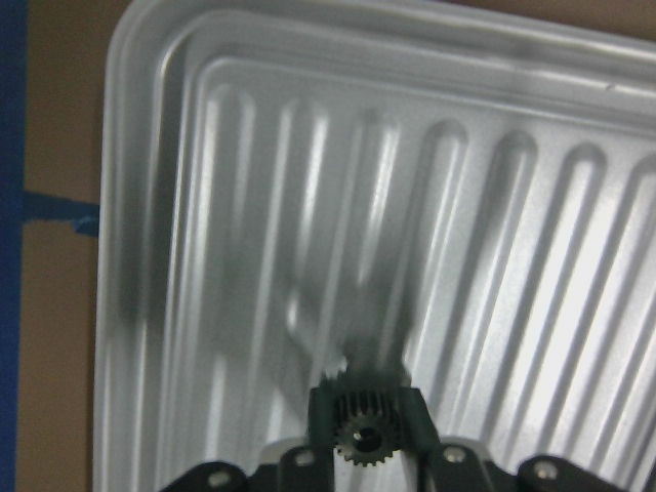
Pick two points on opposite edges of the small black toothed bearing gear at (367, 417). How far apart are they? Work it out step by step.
True span ~ 2.1 cm
Edges: (367, 390), (367, 464)
Apparent span = 464 - 390 = 74 px
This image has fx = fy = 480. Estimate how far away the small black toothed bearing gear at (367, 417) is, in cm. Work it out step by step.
Distance from the camera = focal length * true span / apparent span = 480 * 2.1 / 74 = 13.6 cm
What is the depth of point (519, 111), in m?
0.133
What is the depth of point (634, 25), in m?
0.128
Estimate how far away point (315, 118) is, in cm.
13.3
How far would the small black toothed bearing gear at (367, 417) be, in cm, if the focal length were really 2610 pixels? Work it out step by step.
Distance from the camera = focal length * true span / apparent span = 2610 * 2.1 / 74 = 74.1 cm
